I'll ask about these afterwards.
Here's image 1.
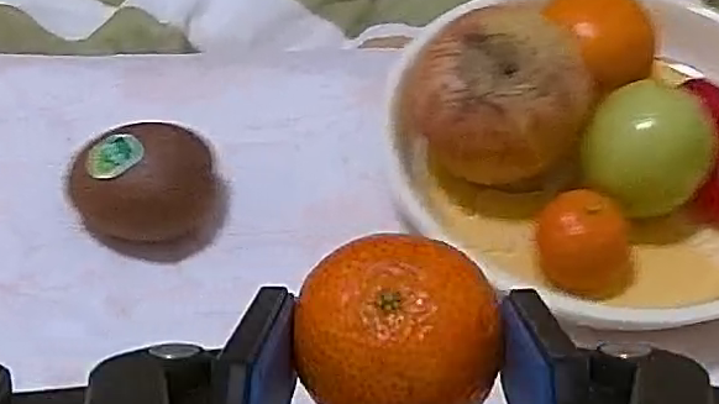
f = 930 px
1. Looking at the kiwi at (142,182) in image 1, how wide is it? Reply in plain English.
roughly 0.065 metres
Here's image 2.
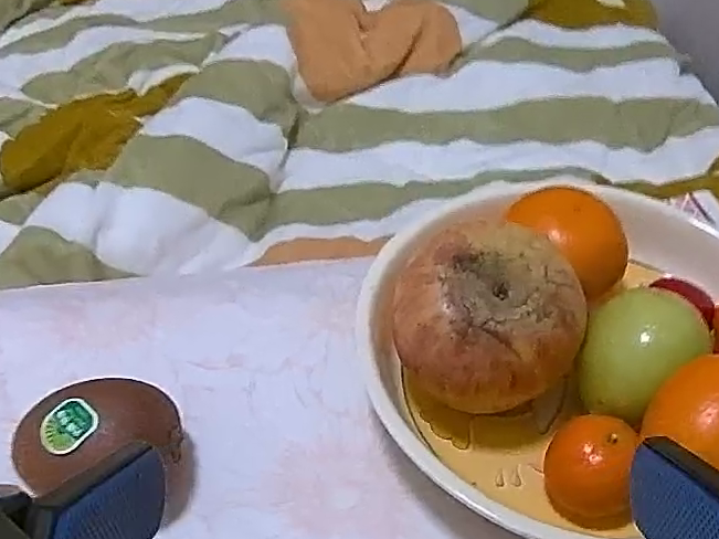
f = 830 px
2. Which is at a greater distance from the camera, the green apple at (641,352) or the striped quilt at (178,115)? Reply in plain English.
It's the striped quilt.
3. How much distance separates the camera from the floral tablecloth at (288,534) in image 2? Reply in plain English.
About 0.278 metres.
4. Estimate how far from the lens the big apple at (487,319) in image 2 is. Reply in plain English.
Approximately 0.278 metres.
